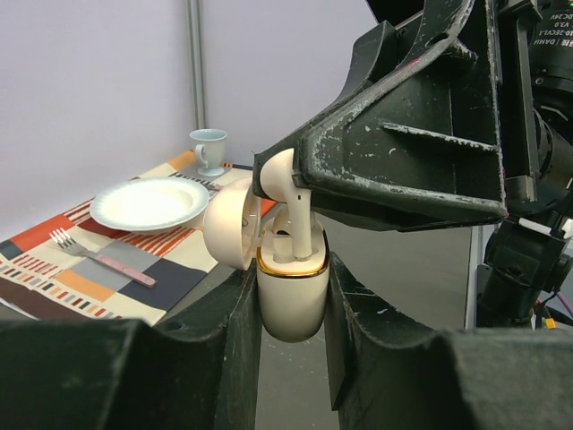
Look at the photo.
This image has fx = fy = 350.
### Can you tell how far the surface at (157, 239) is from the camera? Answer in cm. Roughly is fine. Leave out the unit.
60

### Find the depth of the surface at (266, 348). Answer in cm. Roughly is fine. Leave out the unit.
43

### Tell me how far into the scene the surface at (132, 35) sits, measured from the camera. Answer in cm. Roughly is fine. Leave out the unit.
72

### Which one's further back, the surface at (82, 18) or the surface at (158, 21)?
surface at (158, 21)

